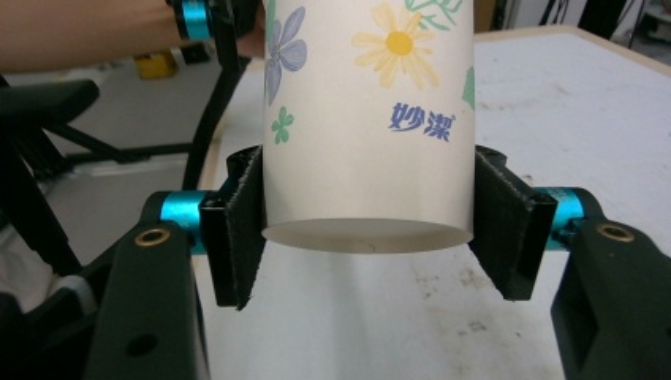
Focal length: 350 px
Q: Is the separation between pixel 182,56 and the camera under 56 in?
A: Nope.
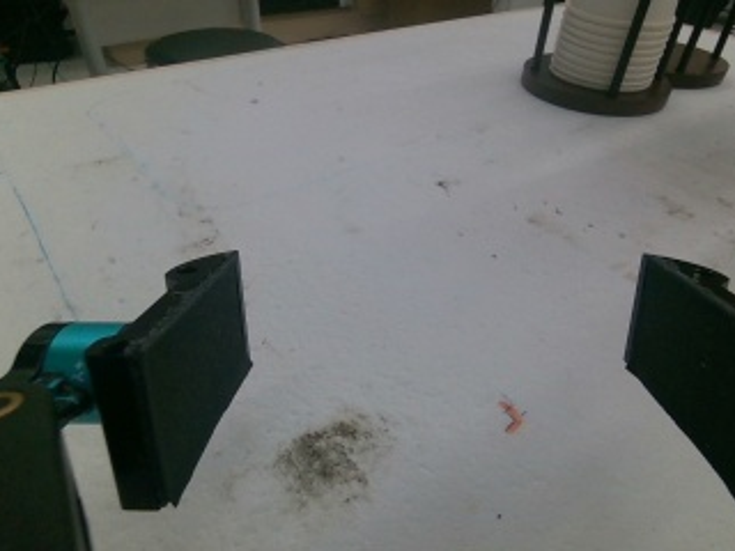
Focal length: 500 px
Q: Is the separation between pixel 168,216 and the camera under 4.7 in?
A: Nope.
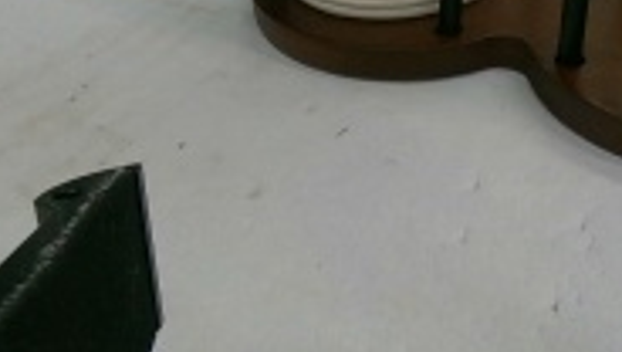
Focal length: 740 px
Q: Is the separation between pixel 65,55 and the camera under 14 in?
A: Yep.
